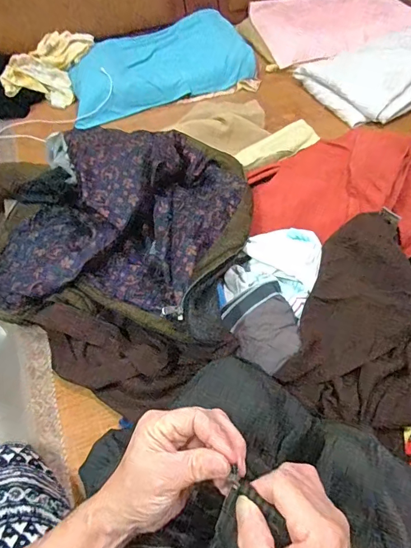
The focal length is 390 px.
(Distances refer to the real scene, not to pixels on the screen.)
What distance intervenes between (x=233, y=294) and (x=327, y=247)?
0.650 feet

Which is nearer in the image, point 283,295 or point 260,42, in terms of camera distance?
point 283,295

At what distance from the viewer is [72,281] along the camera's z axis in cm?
78.8

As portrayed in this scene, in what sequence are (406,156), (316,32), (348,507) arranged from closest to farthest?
(348,507) → (406,156) → (316,32)

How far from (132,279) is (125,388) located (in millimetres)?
218

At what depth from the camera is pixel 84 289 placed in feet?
2.582

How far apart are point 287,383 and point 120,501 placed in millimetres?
394

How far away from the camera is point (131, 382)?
2.247 feet

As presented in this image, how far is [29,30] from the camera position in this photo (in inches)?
59.72

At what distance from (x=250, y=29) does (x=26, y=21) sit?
880mm

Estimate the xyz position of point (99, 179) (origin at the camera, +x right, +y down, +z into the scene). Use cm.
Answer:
(-22.2, -19.8, 81.7)

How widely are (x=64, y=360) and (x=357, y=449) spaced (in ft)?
1.755

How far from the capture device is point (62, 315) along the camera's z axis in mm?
773

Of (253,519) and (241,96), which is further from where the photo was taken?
(241,96)

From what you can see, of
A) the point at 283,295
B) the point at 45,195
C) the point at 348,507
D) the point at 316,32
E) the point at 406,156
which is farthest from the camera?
the point at 316,32

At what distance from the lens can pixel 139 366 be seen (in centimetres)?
69.1

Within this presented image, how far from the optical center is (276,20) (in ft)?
5.121

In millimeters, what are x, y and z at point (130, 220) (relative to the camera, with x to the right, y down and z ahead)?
(-165, -117, 860)

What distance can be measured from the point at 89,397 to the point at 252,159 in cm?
68.2

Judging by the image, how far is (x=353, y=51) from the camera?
145.1 centimetres

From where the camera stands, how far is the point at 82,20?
1.573 m

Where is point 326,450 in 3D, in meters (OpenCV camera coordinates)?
(0.134, 0.195, 0.437)

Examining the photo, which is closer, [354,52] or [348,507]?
[348,507]
